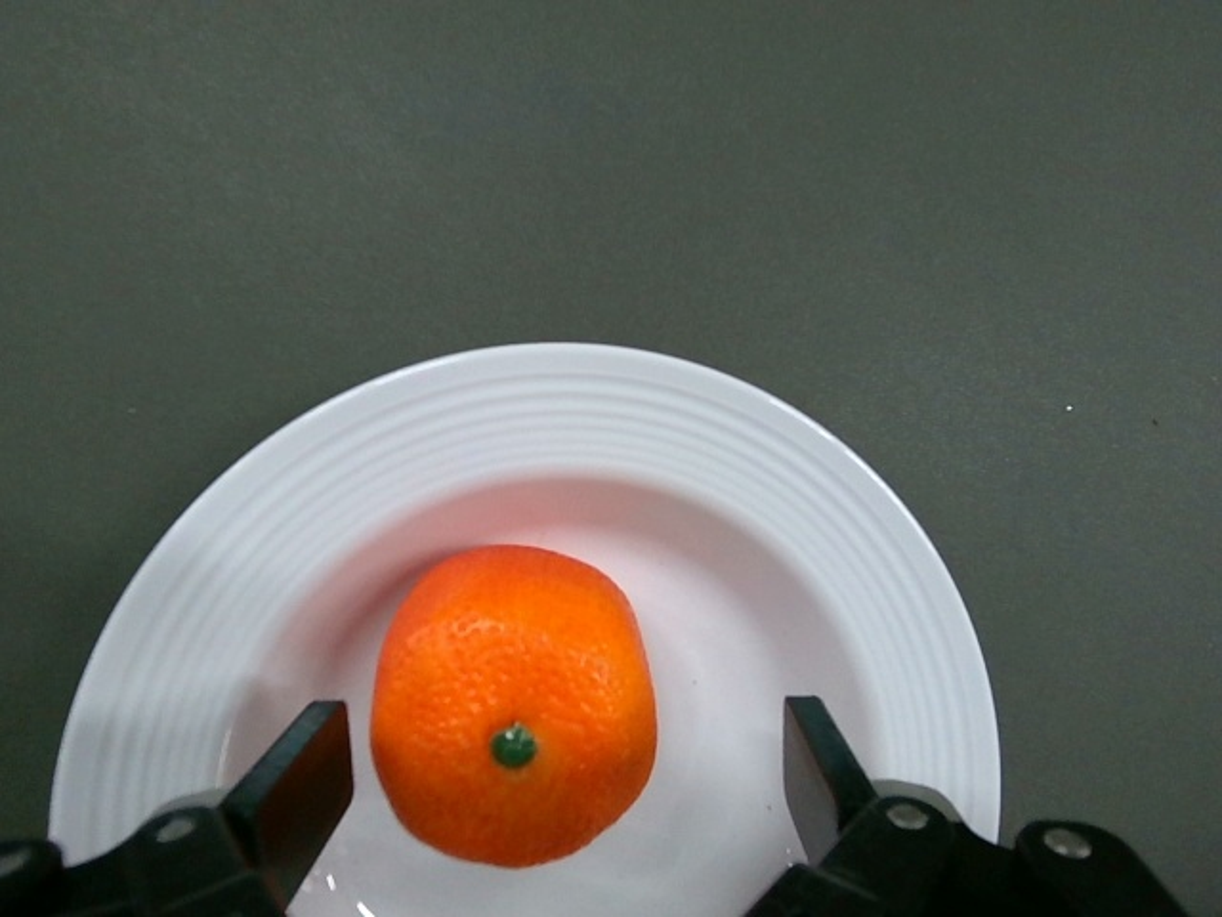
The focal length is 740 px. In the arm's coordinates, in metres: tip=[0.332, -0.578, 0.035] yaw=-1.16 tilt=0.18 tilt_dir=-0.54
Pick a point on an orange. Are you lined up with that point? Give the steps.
Orange: pixel (516, 721)
Spot straight below the gripper: (570, 746)
Gap right in the picture ≈ -0.012 m
Gap up in the picture ≈ 0.015 m
Picture right, in the arm's axes = (cos(yaw), sin(yaw)) = (cos(-1.16), sin(-1.16)) = (0.399, -0.917)
Picture up, in the arm's axes = (-sin(yaw), cos(yaw)) = (0.917, 0.399)
Move = gap right * picture right + gap up * picture up = -0.012 * (0.399, -0.917) + 0.015 * (0.917, 0.399) = (0.009, 0.017) m
Target = tip + move = (0.332, -0.578) + (0.009, 0.017) = (0.341, -0.561) m
Length of the move = sqrt(0.009^2 + 0.017^2) = 0.019 m
Lined up (within 0.02 m)? 0.019 < 0.02, so yes
